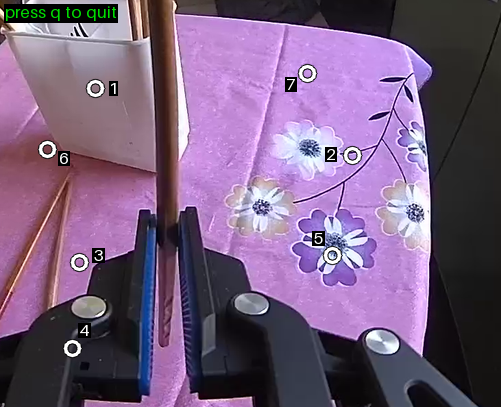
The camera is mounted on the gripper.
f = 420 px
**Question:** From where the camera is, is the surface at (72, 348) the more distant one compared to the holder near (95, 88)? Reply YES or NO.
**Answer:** NO.

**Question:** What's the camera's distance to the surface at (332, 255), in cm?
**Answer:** 35.1 cm.

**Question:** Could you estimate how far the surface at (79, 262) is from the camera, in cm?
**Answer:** 34.0 cm.

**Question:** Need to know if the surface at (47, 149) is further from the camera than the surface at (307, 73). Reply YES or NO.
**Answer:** NO.

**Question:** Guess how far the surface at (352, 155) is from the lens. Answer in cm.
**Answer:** 41.1 cm.

